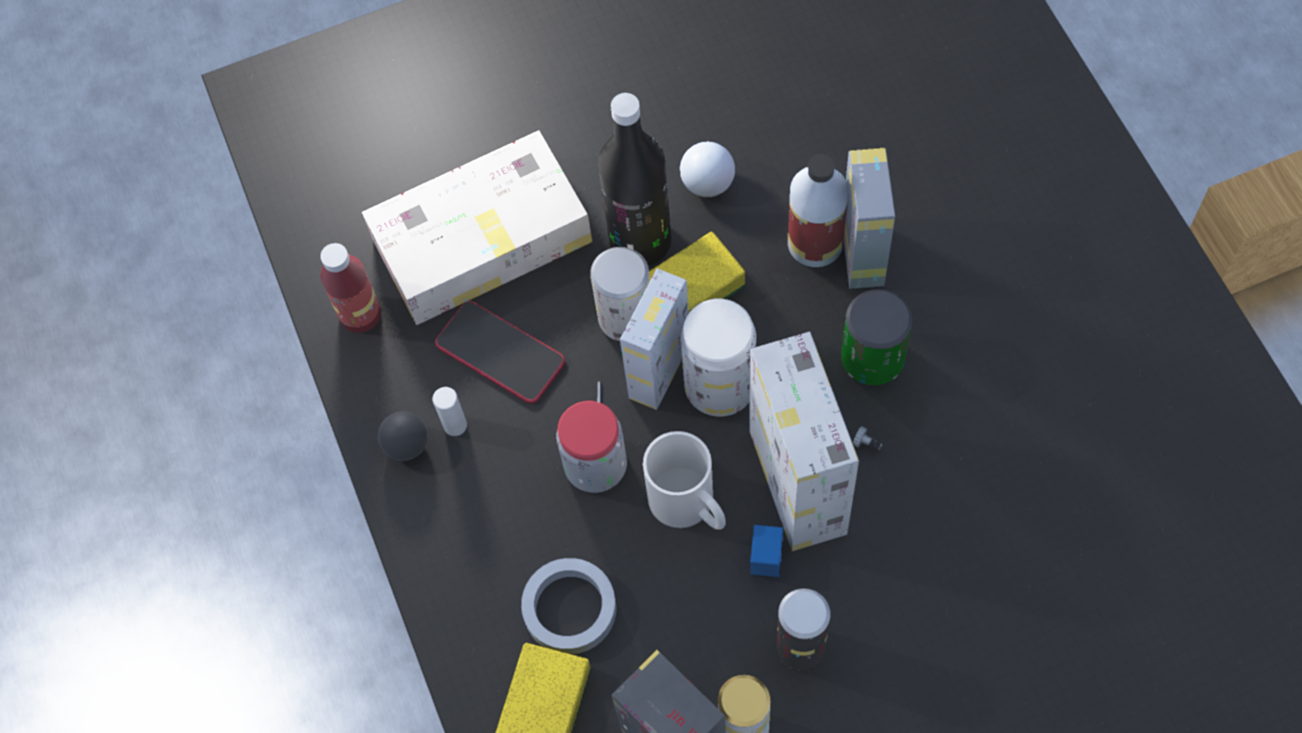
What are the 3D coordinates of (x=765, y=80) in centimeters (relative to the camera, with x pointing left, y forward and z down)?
(-14.6, 225.1, -36.4)

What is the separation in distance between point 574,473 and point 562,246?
308 mm

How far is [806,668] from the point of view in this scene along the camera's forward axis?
1924 mm

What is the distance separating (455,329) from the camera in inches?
83.33

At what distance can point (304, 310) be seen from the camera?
7.043 ft

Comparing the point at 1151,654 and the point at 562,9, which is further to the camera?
the point at 562,9

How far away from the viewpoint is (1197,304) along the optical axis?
2092 millimetres

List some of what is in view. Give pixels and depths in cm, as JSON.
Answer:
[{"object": "cylinder", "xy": [449, 411], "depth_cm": 200.3}, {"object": "can", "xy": [803, 629], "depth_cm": 181.4}]

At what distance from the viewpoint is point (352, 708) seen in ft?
9.069

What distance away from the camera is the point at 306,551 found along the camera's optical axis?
2.876 m

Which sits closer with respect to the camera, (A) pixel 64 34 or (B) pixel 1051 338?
(B) pixel 1051 338

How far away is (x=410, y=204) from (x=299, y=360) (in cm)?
96.8

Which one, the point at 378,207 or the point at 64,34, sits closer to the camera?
the point at 378,207

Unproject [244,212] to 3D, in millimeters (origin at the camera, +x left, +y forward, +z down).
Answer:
(724, 3146, -274)

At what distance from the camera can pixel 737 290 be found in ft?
6.978

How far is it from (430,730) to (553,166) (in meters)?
1.036

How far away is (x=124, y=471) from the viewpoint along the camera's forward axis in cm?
295.0

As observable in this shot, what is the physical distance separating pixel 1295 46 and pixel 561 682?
2010 mm
